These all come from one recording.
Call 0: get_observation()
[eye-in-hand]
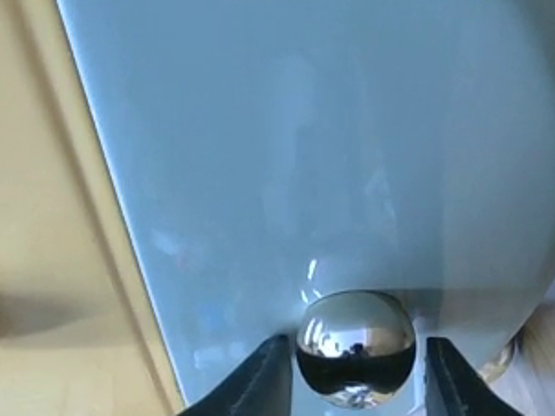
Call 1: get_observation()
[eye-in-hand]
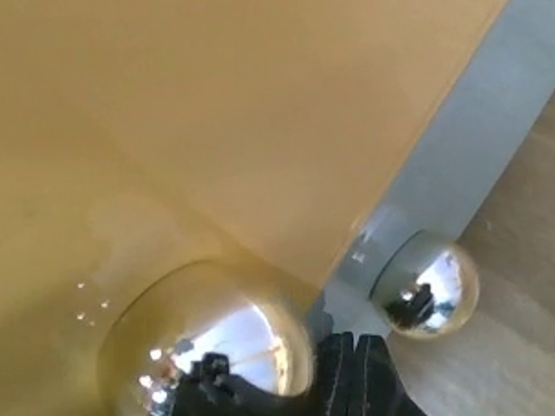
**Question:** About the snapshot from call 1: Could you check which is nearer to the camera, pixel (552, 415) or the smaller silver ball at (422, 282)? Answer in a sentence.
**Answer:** Between the smaller silver ball at (422, 282) and pixel (552, 415), the nearer to the camera turns out to be the smaller silver ball at (422, 282).

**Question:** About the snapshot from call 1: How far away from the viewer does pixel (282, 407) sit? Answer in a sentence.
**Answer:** The camera is separated from pixel (282, 407) by 10.0 cm.

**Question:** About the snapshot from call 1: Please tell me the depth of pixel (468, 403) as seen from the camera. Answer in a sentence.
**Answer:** Measured from the camera, pixel (468, 403) is 20.4 cm away.

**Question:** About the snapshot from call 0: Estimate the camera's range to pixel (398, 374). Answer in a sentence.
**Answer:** Measured from the camera, pixel (398, 374) is 13.2 cm away.

